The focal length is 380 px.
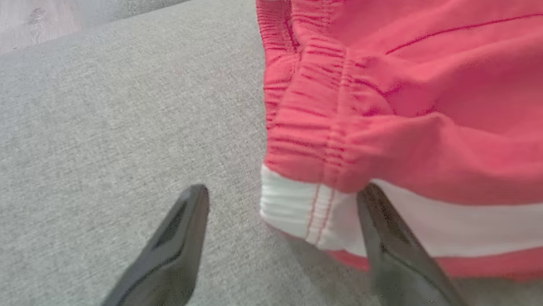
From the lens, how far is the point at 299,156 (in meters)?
0.10

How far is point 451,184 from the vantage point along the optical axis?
103mm

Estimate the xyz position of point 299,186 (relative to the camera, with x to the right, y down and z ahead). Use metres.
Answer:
(0.007, 0.009, 0.097)

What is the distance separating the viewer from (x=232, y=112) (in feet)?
0.59

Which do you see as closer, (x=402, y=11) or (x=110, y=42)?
(x=402, y=11)

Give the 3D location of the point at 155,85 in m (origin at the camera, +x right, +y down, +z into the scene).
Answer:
(-0.062, -0.036, 0.206)

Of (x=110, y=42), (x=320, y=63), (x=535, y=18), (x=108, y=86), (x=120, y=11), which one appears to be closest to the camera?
(x=320, y=63)

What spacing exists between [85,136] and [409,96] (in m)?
0.14

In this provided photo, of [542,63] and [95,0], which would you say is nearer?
[542,63]

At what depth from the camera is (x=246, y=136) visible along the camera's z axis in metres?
0.17

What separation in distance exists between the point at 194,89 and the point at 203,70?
1.9cm

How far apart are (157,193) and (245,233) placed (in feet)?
0.13

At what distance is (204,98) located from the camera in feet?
0.63

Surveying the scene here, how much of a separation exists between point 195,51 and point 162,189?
113mm

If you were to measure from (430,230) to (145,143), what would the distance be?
0.401ft

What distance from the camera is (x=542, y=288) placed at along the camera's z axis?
4.67 inches

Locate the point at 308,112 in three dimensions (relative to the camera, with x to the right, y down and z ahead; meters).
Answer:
(0.010, -0.011, 0.104)

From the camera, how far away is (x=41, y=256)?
5.18 inches

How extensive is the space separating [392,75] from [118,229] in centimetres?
11.0

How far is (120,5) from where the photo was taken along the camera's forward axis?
1.574ft

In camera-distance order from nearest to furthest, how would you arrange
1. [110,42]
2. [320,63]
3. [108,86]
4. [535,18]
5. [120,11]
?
[320,63]
[535,18]
[108,86]
[110,42]
[120,11]

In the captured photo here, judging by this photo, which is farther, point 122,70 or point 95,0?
point 95,0

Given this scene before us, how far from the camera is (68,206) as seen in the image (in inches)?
5.78
